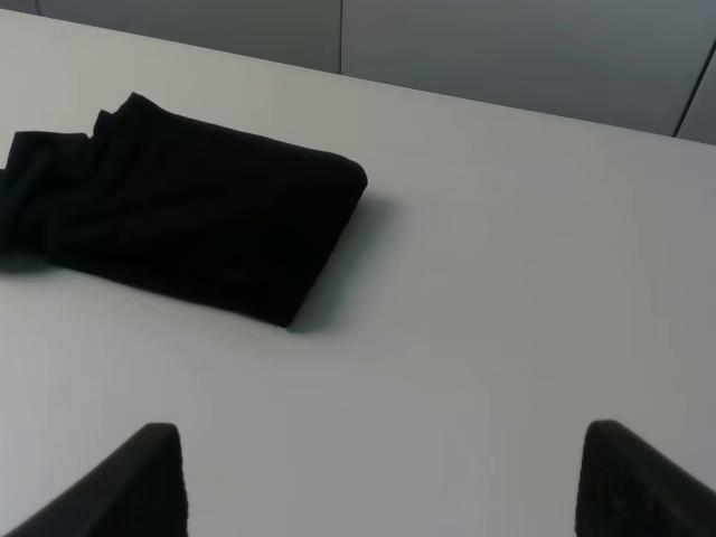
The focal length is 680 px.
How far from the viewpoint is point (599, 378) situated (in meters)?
0.445

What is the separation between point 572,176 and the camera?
0.587 meters

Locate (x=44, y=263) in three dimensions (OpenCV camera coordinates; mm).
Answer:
(-220, -5, 479)

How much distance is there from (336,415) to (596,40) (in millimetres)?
524

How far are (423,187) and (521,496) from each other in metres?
0.265

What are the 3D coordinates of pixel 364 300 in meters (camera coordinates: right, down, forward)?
(0.003, 0.021, 0.473)

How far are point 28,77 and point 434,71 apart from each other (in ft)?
1.414

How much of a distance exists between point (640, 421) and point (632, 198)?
21.7 centimetres

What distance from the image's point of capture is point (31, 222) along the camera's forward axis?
48.8 centimetres

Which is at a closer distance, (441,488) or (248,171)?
(441,488)

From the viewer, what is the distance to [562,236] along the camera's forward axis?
0.532m

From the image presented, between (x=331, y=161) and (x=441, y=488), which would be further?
(x=331, y=161)

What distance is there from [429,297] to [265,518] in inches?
7.39

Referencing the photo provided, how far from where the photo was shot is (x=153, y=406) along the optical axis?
0.409m

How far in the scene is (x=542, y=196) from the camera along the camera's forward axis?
0.564 m

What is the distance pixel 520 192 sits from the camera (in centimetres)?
56.5

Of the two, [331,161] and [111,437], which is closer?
[111,437]

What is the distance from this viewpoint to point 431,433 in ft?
1.343

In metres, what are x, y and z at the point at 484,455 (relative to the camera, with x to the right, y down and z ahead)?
(0.073, 0.109, 0.402)

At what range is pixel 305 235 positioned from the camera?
0.498 meters

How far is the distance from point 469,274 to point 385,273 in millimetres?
62
